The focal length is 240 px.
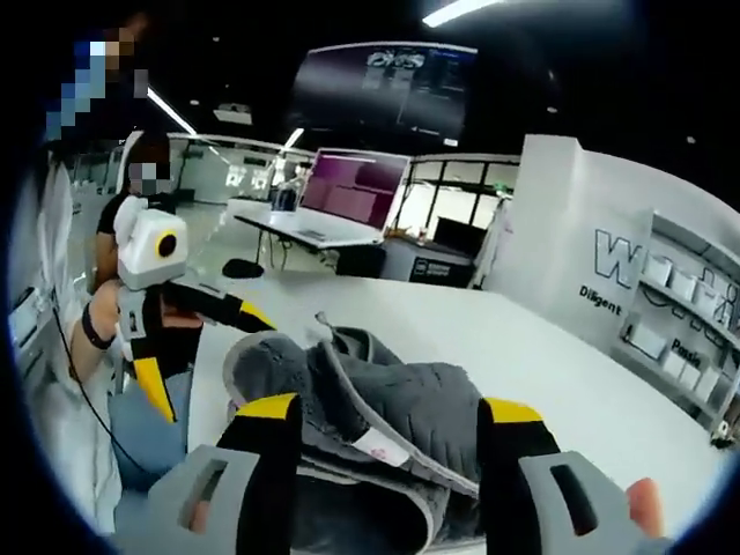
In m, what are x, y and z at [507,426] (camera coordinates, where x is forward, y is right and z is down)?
(0.076, 0.048, 0.053)

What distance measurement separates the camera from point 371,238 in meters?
0.611

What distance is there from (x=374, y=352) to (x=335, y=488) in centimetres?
15.5

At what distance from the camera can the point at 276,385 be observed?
13.6 cm

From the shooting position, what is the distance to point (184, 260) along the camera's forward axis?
19.2cm

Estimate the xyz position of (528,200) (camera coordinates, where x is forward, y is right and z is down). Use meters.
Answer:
(2.313, 1.648, -1.012)

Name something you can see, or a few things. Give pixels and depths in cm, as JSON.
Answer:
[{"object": "lit screen", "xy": [352, 190], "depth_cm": 67.5}, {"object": "towel", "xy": [393, 392], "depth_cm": 15.3}]

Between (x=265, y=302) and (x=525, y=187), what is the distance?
2.932 metres

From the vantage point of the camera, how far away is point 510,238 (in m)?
2.532

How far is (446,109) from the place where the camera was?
19.05 inches

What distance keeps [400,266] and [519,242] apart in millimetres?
1402

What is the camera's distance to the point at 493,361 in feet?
1.452

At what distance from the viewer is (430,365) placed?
185 millimetres

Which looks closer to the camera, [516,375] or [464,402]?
[464,402]

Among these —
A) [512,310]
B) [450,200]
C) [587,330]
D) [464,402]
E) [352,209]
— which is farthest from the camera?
[450,200]

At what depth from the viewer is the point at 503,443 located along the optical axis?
67 mm

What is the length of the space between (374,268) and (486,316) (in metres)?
2.075

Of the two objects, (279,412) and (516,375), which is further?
(516,375)
